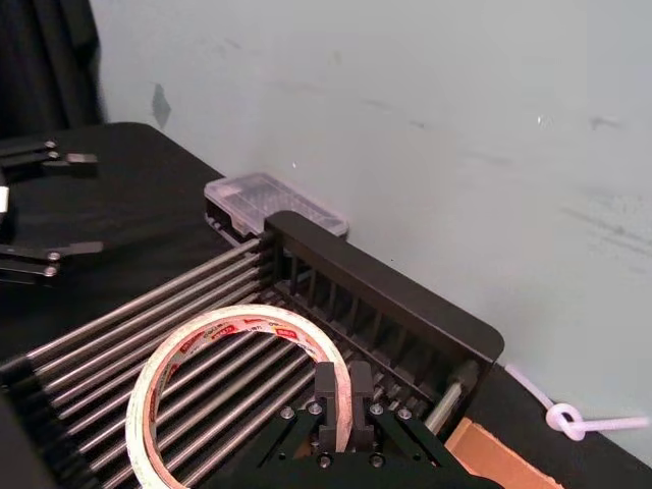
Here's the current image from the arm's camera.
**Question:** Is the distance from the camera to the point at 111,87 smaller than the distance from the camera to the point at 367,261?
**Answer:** no

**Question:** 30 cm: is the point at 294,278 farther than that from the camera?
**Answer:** yes

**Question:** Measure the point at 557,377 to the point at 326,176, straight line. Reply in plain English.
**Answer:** Straight line: 29.2 cm.

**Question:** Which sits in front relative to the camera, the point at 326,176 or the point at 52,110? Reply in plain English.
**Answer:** The point at 326,176 is closer to the camera.

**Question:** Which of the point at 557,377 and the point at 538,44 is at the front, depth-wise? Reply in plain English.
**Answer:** Pretty sure it's the point at 538,44.

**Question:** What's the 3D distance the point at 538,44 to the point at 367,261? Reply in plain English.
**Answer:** The distance is about 18.6 cm.

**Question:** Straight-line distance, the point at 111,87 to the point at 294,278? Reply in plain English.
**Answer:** Best guess: 74.1 cm.

